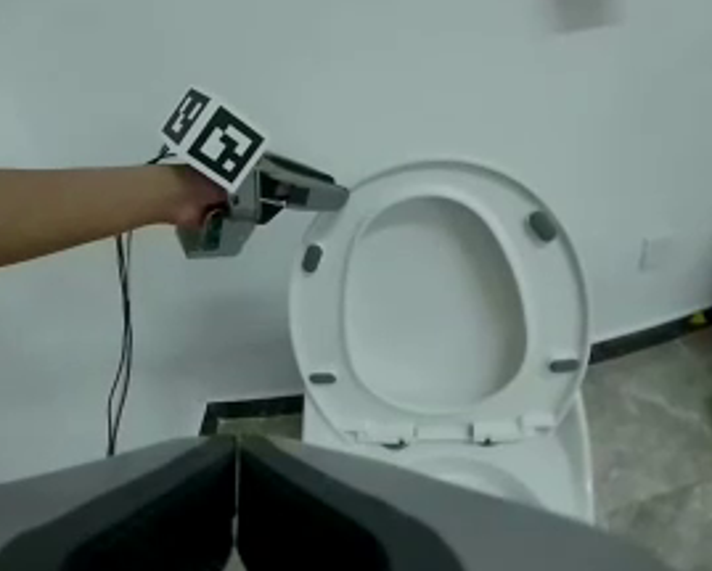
(1) Which lies at a shorter distance from the camera: point (543, 157) or the lid at (440, 294)?
Solution: the lid at (440, 294)
(2) Need the closer of point (189, 247) and point (46, 374) to the camera.
Solution: point (189, 247)
(3) i need the depth for point (199, 14)
No need to be exact.
Solution: 526 millimetres
(4) From where this photo was taken, how far away is point (340, 43)? No need to be exact.
Solution: 586 millimetres
(5) Need depth of point (59, 101) from the camera. No need to be exact.
Solution: 576 millimetres
(6) Point (385, 440) — depth? No need to be exact.
Solution: 603 millimetres
